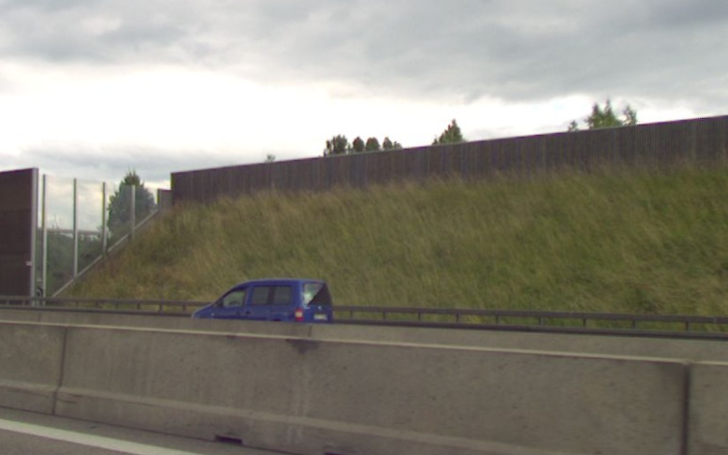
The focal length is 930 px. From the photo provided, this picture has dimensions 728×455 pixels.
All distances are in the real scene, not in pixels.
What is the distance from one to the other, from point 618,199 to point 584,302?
674 centimetres

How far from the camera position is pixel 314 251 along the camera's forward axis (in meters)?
42.1

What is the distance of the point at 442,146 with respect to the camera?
51771 millimetres

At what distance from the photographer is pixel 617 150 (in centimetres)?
3925

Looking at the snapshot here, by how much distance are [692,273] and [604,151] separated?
935 centimetres

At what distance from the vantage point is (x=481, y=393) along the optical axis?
6.50 m

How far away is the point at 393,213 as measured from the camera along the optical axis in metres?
42.1

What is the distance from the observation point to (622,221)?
118 ft

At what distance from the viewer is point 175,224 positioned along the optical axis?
49892 mm

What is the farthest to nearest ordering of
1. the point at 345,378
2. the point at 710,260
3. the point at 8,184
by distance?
the point at 8,184 → the point at 710,260 → the point at 345,378

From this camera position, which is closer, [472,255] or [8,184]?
[472,255]

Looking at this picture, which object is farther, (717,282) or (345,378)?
(717,282)

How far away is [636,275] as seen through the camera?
32020mm

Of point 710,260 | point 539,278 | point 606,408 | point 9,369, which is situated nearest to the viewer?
point 606,408

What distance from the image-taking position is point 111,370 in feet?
28.5

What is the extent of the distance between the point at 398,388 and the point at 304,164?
41.7 meters

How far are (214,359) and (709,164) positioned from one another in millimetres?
32707

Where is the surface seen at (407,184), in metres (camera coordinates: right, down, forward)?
(1.92, -1.92, 44.41)

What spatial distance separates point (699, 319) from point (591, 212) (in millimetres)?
12478

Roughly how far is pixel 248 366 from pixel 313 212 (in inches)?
1485

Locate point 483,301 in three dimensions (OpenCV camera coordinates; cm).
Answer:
(415, 259, 3418)

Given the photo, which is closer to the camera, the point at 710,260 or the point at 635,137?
the point at 710,260

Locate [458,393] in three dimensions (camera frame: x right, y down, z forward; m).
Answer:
(0.63, 1.12, 6.56)
